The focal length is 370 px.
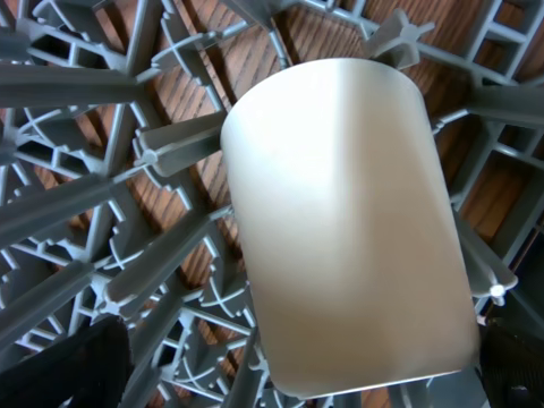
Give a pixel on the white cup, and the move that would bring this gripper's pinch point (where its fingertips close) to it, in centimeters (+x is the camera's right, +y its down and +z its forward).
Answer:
(341, 215), offset (0.9, -3.2, -0.4)

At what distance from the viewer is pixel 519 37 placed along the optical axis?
14.8 cm

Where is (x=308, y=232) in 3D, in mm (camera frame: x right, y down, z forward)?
(9, 7, 92)

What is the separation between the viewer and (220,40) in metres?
0.17

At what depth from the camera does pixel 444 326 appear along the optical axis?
86 millimetres

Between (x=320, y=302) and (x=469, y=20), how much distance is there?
0.484 ft

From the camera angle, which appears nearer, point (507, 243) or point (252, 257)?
point (252, 257)

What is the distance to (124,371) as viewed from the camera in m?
0.10

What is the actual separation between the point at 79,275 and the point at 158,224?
0.152 feet

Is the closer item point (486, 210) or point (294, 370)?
point (294, 370)

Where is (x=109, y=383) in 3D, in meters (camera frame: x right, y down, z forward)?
(-0.038, 0.042, 0.090)

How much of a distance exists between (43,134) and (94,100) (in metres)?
0.04

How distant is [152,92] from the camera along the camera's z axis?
19.0 centimetres

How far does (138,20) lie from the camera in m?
0.17

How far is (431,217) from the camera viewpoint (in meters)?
0.09

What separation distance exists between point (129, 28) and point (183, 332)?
0.16 m

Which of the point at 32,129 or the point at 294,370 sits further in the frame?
the point at 32,129

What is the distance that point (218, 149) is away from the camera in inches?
5.50
